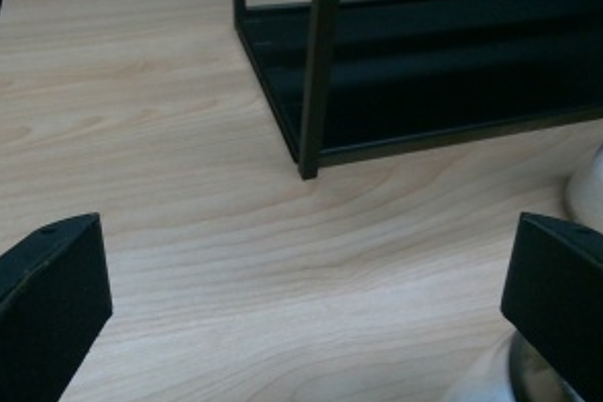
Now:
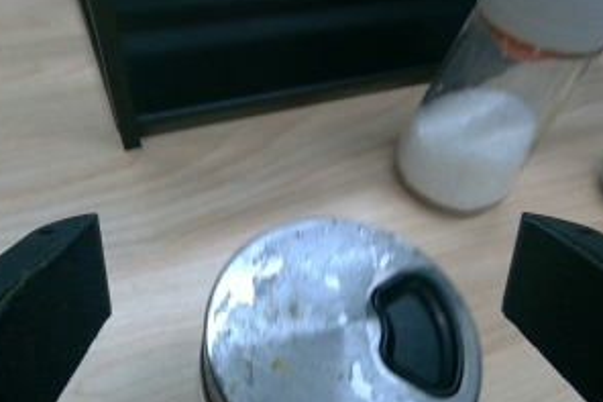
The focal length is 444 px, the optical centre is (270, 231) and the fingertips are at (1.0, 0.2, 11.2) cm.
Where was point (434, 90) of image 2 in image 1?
out of view
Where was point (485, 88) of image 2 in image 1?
out of view
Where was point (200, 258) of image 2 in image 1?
[385, 284]
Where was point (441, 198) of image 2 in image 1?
out of view
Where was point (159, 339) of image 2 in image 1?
[359, 358]
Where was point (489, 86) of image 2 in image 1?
out of view
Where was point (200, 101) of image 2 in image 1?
[372, 136]
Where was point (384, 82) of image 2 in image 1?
[540, 121]
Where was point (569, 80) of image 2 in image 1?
out of view
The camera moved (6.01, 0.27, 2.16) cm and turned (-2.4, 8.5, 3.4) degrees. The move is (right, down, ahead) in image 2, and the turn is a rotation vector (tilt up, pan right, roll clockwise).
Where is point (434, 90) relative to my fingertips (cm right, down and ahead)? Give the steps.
Match in image 1: out of view, so can't triangulate
Depth ≈ 22.6 cm
Right of the camera = (x - centre x) * depth / focal length = (434 - 270) * 22.6 / 444 = 8.3 cm
Down from the camera = (y - centre y) * depth / focal length = (90 - 231) * 22.6 / 444 = -7.2 cm
From the fingertips = (right, down, depth) - fingertips = (8.3, -7.2, 22.6) - (1.0, 0.2, 11.2) = (7.3, -7.4, 11.4) cm
If I closed now, would that point be between the fingertips? no
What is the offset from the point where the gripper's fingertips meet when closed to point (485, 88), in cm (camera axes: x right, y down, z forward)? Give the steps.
Match in image 1: out of view, so can't triangulate
Depth ≈ 20.2 cm
Right of the camera = (x - centre x) * depth / focal length = (485 - 270) * 20.2 / 444 = 9.8 cm
Down from the camera = (y - centre y) * depth / focal length = (88 - 231) * 20.2 / 444 = -6.5 cm
From the fingertips = (right, down, depth) - fingertips = (9.8, -6.5, 20.2) - (1.0, 0.2, 11.2) = (8.8, -6.7, 9.0) cm
If I closed now, would that point be between the fingertips? no
